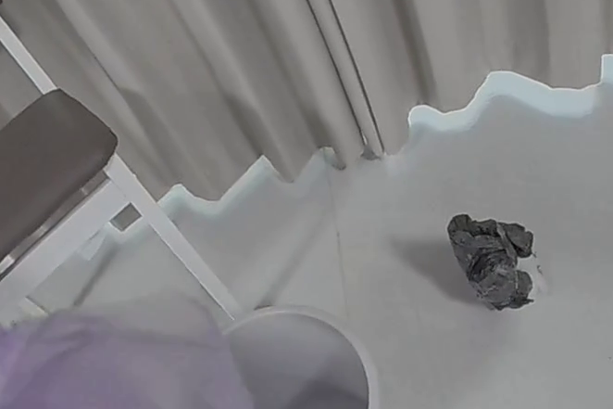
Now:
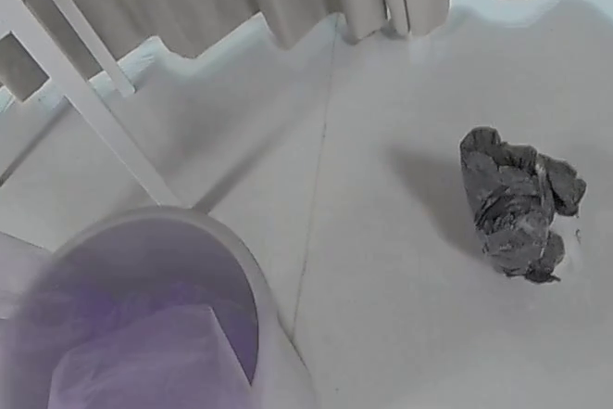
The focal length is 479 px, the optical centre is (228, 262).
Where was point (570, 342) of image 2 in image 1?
[555, 343]
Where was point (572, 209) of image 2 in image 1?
[528, 251]
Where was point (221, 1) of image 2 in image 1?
[234, 153]
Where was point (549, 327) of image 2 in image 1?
[538, 337]
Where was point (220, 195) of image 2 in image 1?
[274, 297]
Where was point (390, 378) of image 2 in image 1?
[436, 402]
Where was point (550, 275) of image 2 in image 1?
[526, 299]
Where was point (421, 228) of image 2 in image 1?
[429, 293]
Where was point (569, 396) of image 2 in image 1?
[564, 378]
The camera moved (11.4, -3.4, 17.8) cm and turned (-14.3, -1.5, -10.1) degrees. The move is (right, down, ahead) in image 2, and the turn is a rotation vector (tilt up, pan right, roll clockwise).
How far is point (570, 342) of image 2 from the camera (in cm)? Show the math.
Match in image 1: (555, 343)
Lens distortion: too large to triangulate
Estimated depth ~ 40.6 cm
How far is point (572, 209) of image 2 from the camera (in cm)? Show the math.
Match in image 1: (528, 251)
Lens distortion: too large to triangulate
Estimated depth ~ 34.5 cm
